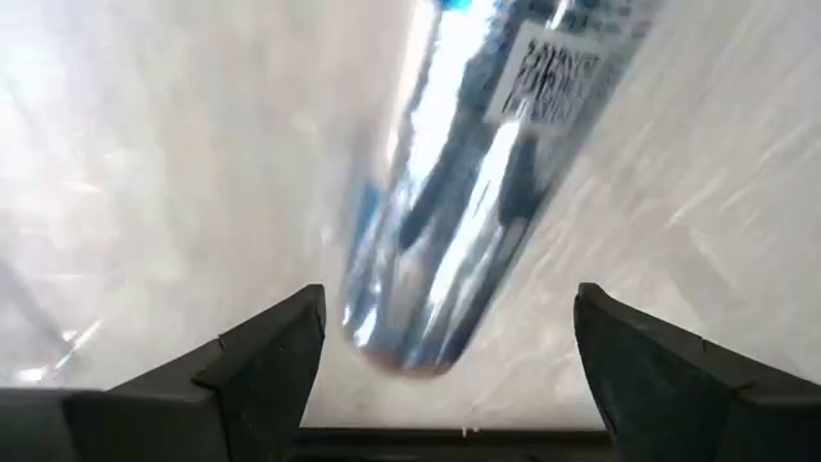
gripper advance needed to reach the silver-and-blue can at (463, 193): 6.1 cm
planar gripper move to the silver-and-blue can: right by 0.9 cm, up by 1.5 cm
